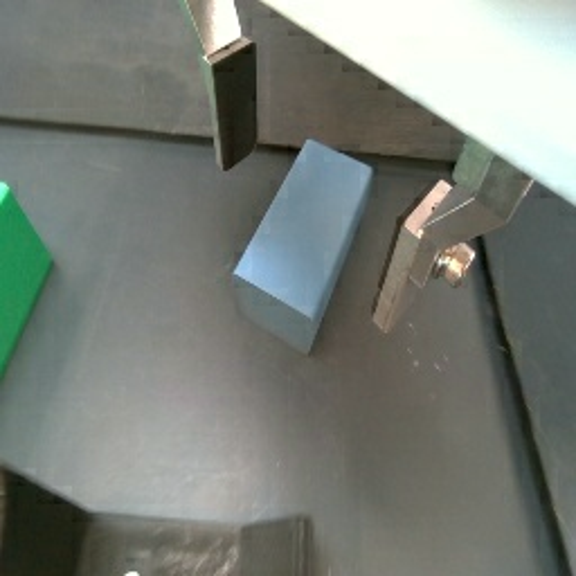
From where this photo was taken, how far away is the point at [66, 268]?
I'd estimate 23.0 cm.

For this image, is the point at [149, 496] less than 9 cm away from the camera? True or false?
false

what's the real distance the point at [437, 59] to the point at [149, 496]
Around 17.9 cm.

